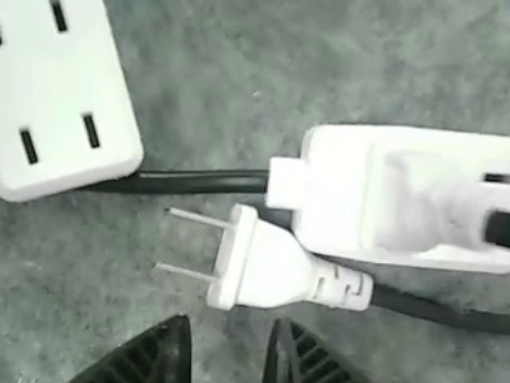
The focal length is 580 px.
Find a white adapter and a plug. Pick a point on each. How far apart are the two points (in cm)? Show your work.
White adapter: pixel (26, 30), depth ≈ 10.9 cm
Plug: pixel (264, 269), depth ≈ 12.7 cm
Offset in the image plane ≈ 6.4 cm
Depth offset = 12.7 - 10.9 = 1.8 cm
Total distance = sqrt(offset in the image plane^2 + depth offset^2) = sqrt(6.4^2 + 1.8^2) = 6.6 cm
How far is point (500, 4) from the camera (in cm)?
13.7
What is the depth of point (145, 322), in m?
0.144
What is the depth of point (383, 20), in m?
0.135
